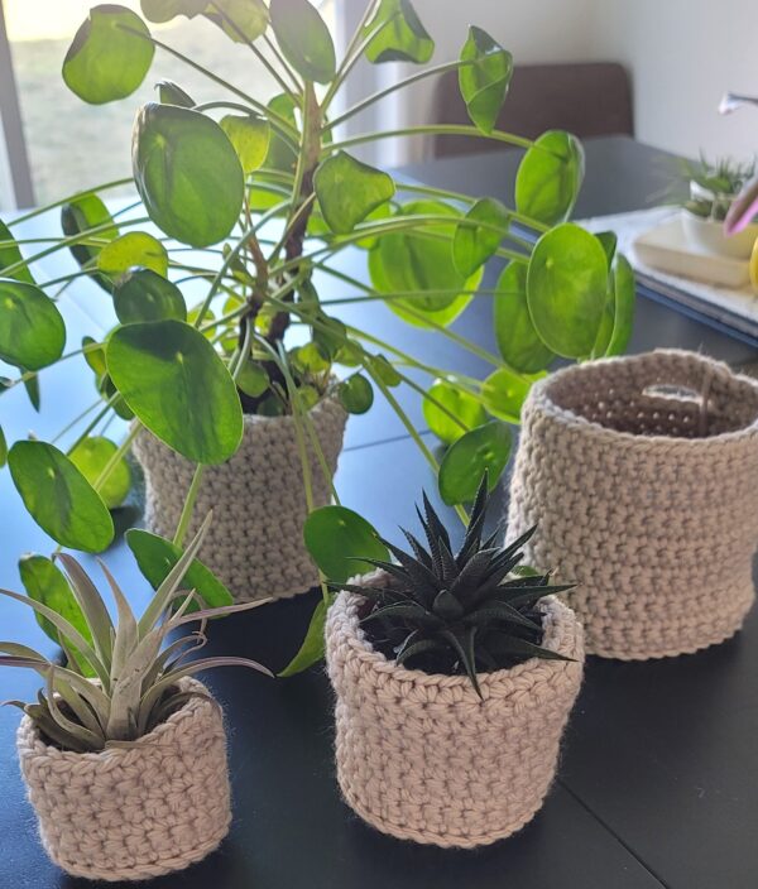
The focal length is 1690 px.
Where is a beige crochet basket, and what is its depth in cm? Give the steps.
Position in the image: (447, 734)
Edge pixels: (339, 734), (561, 734)
Span in the image = 561 − 339 = 222 px
Physical span ≈ 9.4 cm
Distance from the camera = focal length × physical span ÷ span in the image = 1690 × 9.4 ÷ 222 = 71.6 cm
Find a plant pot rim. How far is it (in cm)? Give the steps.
Position in the image: (489, 681)
Edge pixels: (342, 640), (580, 661)
Span in the image = √((580 − 342)² + (661 − 640)²) = 239 px
Physical span ≈ 10.0 cm
Distance from the camera = focal length × physical span ÷ span in the image = 1690 × 10.0 ÷ 239 = 70.7 cm
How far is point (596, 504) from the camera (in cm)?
81.1
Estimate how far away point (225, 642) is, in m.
0.869
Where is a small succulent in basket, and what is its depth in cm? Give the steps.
Position in the image: (456, 600)
Edge pixels: (335, 585), (570, 587)
Span in the image = √((570 − 335)² + (587 − 585)²) = 235 px
Physical span ≈ 10.0 cm
Distance from the camera = focal length × physical span ÷ span in the image = 1690 × 10.0 ÷ 235 = 71.9 cm
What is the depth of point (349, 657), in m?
0.709
